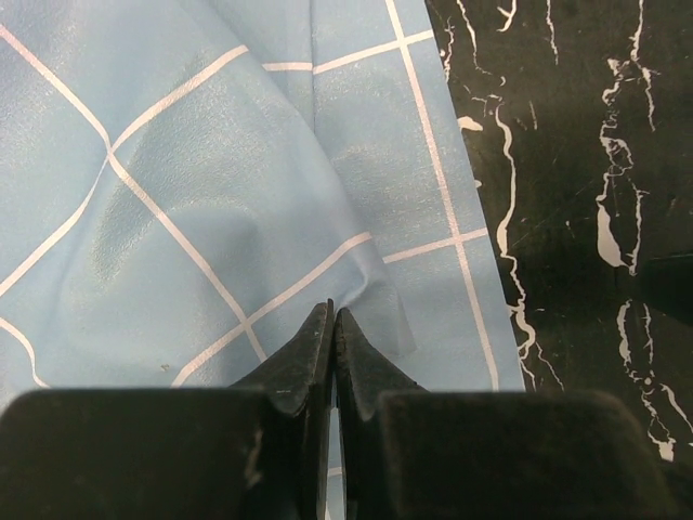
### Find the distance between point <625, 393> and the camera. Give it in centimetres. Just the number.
18.3

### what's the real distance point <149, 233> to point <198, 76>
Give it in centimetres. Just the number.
6.3

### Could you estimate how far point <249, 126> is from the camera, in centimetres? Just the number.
16.4

